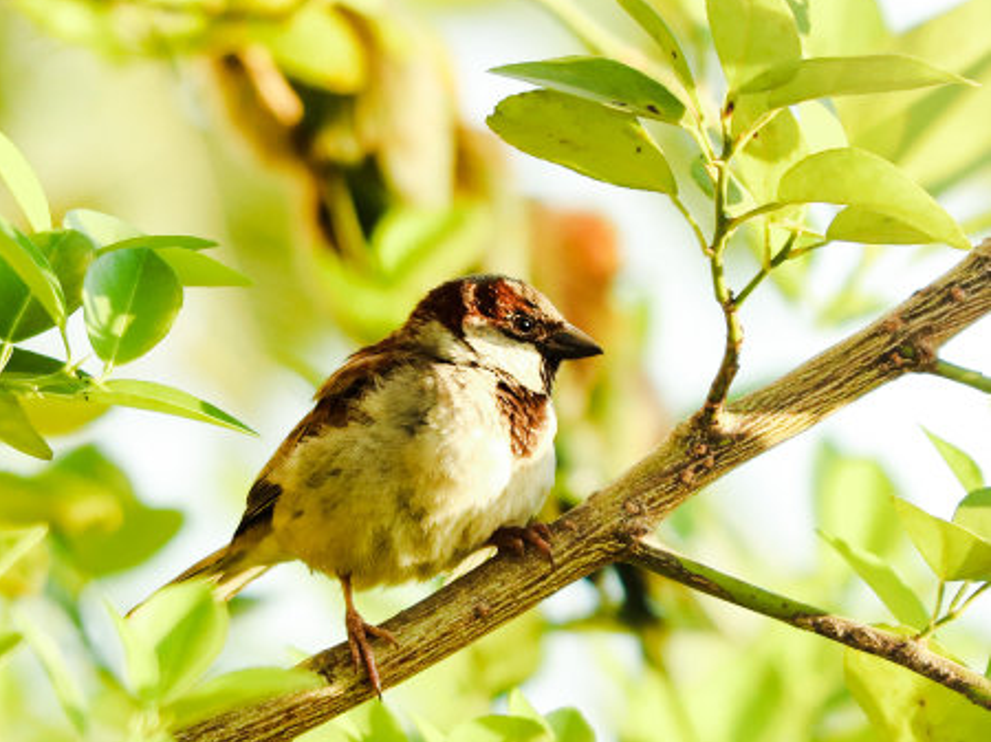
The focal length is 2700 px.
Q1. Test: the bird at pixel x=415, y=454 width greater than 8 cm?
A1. no

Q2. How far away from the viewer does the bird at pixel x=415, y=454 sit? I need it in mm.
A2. 673 mm

